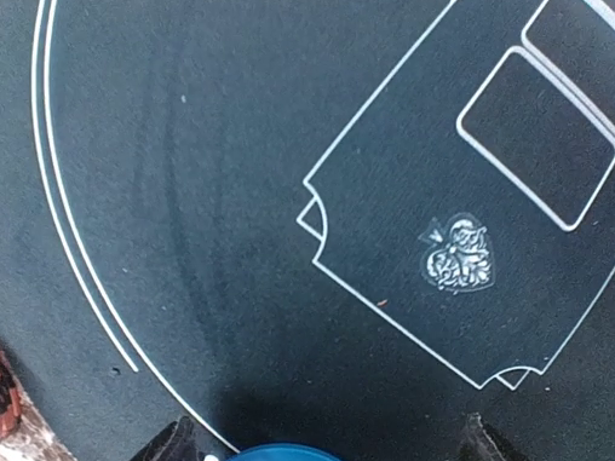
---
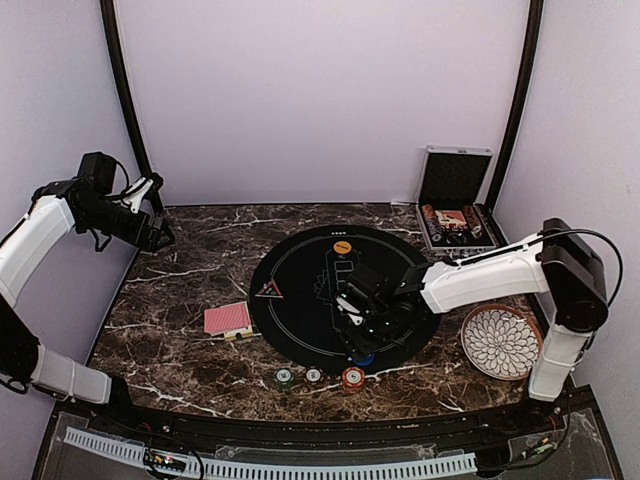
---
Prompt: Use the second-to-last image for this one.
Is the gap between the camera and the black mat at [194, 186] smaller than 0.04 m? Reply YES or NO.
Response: NO

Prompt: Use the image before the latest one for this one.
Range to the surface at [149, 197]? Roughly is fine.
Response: 0.11 m

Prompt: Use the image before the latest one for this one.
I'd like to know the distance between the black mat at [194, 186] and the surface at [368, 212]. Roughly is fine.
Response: 0.05 m

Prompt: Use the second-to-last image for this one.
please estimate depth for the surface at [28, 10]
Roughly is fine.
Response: 0.11 m

